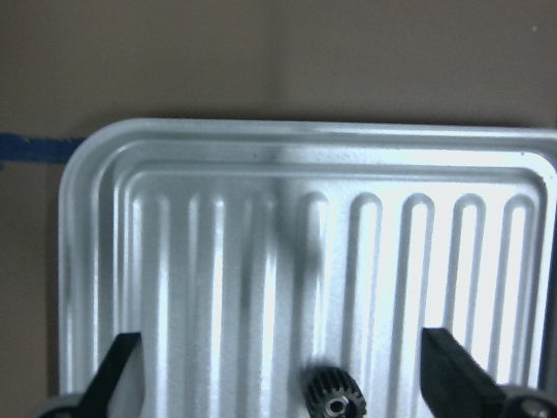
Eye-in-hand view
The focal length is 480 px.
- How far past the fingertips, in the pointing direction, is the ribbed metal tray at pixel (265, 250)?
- 1in.
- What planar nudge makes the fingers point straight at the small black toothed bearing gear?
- 1in right, 1in down.
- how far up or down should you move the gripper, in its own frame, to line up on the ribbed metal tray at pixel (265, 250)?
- 1in up.
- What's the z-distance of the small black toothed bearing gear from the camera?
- 7in.
